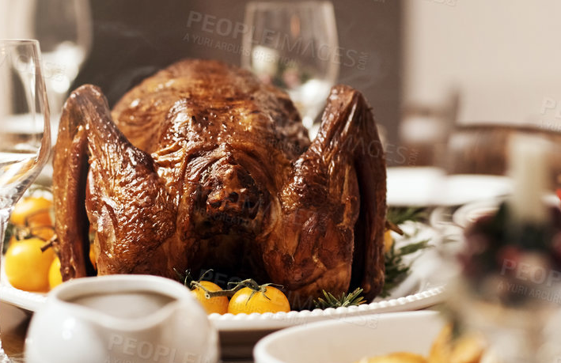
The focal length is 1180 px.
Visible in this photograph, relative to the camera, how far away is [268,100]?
1.32m

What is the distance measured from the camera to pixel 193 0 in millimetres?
5418

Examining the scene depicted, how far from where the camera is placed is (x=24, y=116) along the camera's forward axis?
1015 mm

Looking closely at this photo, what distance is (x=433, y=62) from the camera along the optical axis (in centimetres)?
545

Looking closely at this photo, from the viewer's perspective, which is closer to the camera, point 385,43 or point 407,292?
point 407,292

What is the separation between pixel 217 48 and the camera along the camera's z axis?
5416 millimetres

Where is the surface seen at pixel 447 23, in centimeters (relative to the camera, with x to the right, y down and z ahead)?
(75, -71, 538)

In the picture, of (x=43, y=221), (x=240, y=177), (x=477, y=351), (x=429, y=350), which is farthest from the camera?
(x=43, y=221)

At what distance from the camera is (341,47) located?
5596 mm

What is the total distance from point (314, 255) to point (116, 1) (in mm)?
4168

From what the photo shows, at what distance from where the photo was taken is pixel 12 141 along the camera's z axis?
1.00 meters

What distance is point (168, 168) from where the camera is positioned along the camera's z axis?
1188 millimetres

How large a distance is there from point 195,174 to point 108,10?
13.5 feet

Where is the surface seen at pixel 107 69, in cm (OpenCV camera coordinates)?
(-75, -48, 508)

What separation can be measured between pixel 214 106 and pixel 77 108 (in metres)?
0.15

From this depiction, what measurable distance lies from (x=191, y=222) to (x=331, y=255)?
0.14 m

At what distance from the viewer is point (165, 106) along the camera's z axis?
131cm

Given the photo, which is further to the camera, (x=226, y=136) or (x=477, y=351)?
(x=226, y=136)

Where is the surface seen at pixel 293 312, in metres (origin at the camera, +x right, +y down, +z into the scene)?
(0.01, 0.12, 1.08)

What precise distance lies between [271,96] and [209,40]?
4.03m

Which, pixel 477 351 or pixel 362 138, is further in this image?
pixel 362 138

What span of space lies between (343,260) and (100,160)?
26 cm

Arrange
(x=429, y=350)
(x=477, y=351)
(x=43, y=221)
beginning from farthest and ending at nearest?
(x=43, y=221) → (x=429, y=350) → (x=477, y=351)
